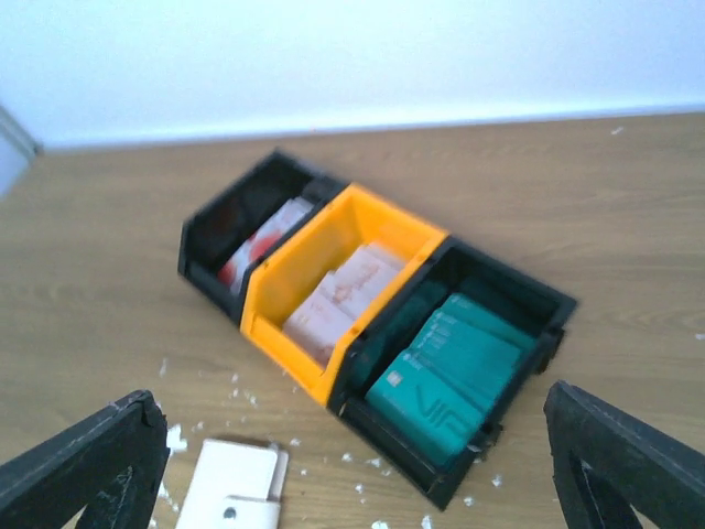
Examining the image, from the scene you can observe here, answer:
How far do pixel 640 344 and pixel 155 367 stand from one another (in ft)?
1.54

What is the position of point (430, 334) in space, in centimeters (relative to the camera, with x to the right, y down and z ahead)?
(7.0, 6.3, 39.9)

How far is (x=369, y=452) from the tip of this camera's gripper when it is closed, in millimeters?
296

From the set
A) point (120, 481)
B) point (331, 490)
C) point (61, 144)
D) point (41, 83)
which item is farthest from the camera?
point (61, 144)

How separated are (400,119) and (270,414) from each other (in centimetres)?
43.6

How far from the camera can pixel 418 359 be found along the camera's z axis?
0.38 m

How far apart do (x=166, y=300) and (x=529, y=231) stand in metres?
0.42

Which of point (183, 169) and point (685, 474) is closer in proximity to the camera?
point (685, 474)

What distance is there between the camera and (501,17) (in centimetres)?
48.9

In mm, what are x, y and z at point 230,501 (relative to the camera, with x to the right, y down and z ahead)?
(-99, 190, 344)

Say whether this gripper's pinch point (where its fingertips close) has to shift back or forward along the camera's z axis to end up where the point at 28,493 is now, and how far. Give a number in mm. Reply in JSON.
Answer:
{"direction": "back", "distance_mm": 39}

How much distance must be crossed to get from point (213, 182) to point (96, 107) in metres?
0.26

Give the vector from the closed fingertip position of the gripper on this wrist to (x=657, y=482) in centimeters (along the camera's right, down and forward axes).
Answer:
(4.3, -0.2, -3.4)

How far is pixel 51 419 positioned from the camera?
0.44m

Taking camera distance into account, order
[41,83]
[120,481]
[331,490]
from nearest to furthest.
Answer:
[120,481] → [331,490] → [41,83]

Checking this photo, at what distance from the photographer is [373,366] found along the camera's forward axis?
1.239 ft

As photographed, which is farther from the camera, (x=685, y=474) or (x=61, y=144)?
(x=61, y=144)

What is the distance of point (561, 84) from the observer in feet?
1.78

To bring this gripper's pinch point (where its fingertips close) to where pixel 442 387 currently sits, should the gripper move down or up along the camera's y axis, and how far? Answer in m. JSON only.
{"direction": "down", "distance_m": 0.070}

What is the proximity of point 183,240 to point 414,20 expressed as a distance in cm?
36.9

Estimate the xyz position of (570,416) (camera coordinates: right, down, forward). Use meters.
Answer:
(0.042, 0.029, 0.084)

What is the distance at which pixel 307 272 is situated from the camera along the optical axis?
0.44 metres

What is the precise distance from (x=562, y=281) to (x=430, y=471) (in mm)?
230

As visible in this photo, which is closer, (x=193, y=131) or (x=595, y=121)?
(x=595, y=121)

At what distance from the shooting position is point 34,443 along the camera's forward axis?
1.411 feet

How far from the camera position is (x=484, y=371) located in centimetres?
36.8

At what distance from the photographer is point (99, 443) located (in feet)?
0.23
